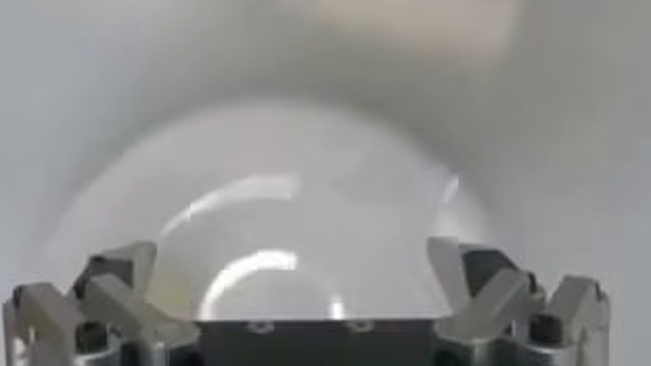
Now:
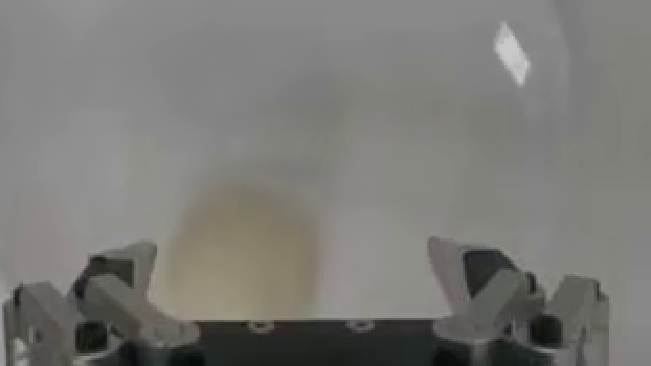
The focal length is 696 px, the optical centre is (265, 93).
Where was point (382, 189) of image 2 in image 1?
out of view
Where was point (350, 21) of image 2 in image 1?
[333, 254]
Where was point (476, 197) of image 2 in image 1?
out of view
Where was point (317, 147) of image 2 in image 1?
hidden
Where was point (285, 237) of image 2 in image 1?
out of view
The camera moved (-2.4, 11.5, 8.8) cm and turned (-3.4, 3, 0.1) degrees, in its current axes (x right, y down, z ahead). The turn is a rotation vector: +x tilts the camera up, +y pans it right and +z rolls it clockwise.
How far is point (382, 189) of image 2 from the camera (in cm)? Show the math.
Same point in image 1: out of view, so can't triangulate
Estimated depth ≈ 37.6 cm
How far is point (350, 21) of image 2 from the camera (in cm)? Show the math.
Same point in image 1: (333, 254)
Lens distortion: small
With the camera's turn undone = (333, 254) rotated by (3.4, -3, -0.1) degrees = (296, 210)
Parallax in y = 210 − 21 = 189 px
Pixels from centre = 210 − 93 = 117 px
Depth = (focal length × move down − pixels from centre × move ahead) / parallax = (696 × 11.5 − 117 × 8.8) / 189 = (8004 − 1029.6) / 189 = 6974.4 / 189 = 36.9 cm
